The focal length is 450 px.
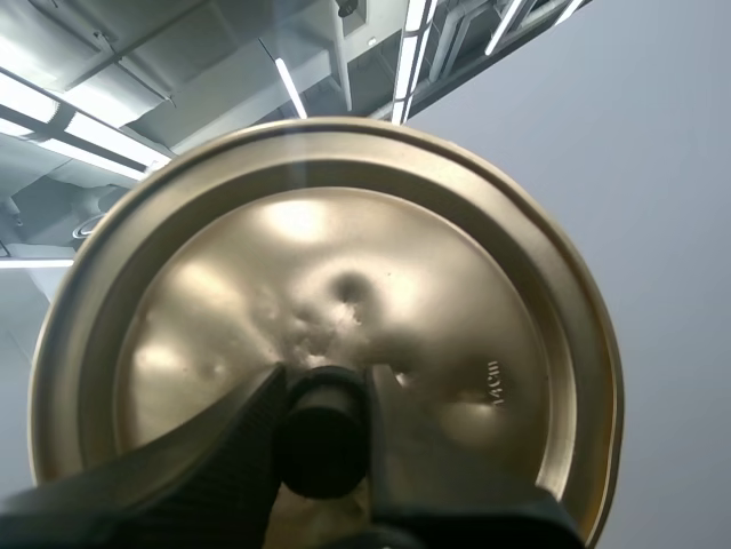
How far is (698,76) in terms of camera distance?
46.6cm

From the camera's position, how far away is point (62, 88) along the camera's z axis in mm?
2075

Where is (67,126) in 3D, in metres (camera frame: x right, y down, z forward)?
(-0.951, -0.453, 1.368)

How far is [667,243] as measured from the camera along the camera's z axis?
0.443 m

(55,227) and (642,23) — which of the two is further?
(55,227)

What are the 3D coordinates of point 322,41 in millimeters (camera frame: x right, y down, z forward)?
(-292, -1323, 2539)

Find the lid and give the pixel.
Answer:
(332, 287)

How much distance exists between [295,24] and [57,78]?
1.157 metres

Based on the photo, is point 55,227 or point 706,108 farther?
point 55,227

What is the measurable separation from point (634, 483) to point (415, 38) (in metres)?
1.724

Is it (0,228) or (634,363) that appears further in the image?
(0,228)

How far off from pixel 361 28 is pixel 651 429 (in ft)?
8.936

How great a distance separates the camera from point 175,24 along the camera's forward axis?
2.012 metres

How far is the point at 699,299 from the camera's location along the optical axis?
0.422m

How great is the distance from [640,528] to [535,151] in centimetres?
38.4

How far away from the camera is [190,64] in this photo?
2266 mm

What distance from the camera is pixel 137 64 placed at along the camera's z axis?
2123 mm

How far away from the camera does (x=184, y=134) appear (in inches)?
109.36
